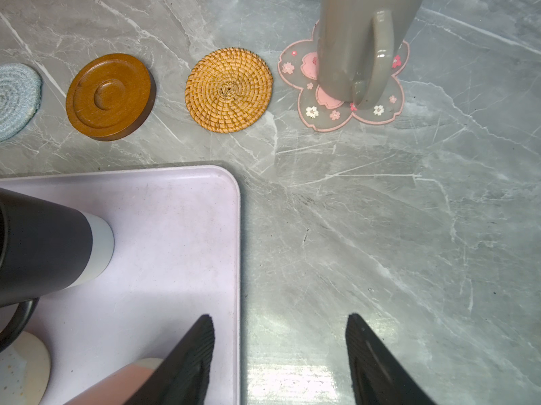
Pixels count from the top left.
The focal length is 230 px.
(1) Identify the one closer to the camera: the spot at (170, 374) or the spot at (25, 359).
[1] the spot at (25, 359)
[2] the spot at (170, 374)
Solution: 2
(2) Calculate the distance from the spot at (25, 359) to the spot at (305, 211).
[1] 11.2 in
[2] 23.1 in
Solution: 1
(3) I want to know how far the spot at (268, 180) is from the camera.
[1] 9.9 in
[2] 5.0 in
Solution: 1
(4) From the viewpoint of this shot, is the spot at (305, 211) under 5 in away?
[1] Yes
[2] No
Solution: 2
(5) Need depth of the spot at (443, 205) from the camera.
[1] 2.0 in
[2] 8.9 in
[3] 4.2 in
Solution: 2
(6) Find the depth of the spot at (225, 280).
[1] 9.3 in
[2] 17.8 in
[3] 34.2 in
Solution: 1
